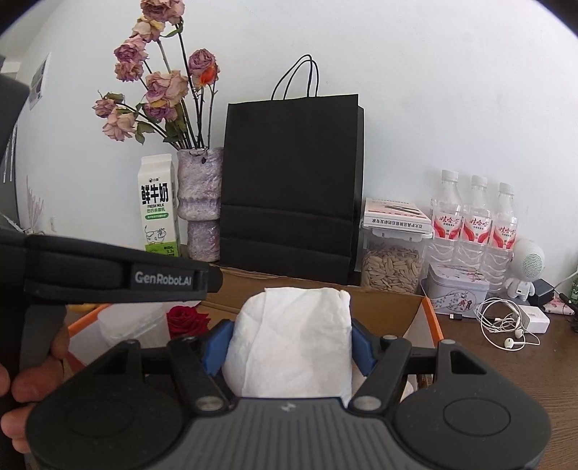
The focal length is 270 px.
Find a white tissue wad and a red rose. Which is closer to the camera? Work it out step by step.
White tissue wad: at (289, 346), depth: about 11.5 cm
Red rose: at (185, 322), depth: about 29.6 cm
Depths: 11.5 < 29.6
Answer: white tissue wad
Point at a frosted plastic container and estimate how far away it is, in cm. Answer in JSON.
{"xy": [121, 322], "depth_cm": 19.9}
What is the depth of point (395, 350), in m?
0.08
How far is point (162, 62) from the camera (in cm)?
54.5
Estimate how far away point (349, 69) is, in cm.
42.4
